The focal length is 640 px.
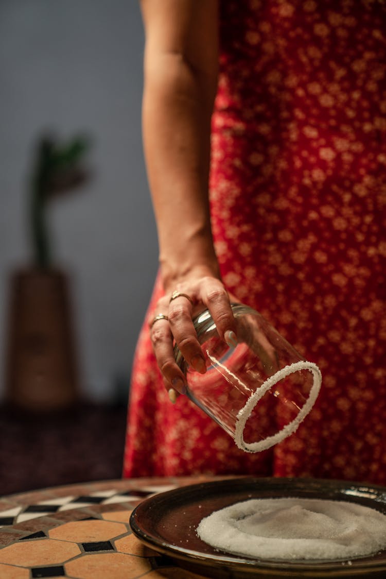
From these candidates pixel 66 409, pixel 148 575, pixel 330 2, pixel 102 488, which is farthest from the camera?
pixel 66 409

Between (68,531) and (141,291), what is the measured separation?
10.3 feet

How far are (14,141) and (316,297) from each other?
3318 millimetres

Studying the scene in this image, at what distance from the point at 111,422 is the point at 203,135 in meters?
2.73

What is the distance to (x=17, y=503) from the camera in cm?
69

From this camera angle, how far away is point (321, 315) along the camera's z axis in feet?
2.89

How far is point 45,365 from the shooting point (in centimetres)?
332

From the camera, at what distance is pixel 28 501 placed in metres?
0.70

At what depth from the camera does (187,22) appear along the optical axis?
847mm

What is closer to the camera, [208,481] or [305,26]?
[208,481]

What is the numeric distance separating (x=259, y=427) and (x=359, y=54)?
1.89ft

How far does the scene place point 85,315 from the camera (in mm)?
3764

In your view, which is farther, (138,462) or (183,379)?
(138,462)

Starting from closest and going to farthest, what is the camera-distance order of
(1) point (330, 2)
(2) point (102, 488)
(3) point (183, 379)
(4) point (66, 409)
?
1. (3) point (183, 379)
2. (2) point (102, 488)
3. (1) point (330, 2)
4. (4) point (66, 409)

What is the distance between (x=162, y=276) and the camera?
2.54 feet

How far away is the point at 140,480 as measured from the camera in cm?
81

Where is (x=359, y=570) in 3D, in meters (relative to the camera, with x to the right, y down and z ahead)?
(0.11, 0.18, 0.42)

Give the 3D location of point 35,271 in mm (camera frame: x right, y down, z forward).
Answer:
(-851, -96, 3455)

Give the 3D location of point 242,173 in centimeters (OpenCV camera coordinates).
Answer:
(7, -17, 92)

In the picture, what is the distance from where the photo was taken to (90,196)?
12.2ft

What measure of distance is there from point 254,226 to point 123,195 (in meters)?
2.88

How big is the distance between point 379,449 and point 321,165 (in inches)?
15.7

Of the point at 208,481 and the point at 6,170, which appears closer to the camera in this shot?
the point at 208,481
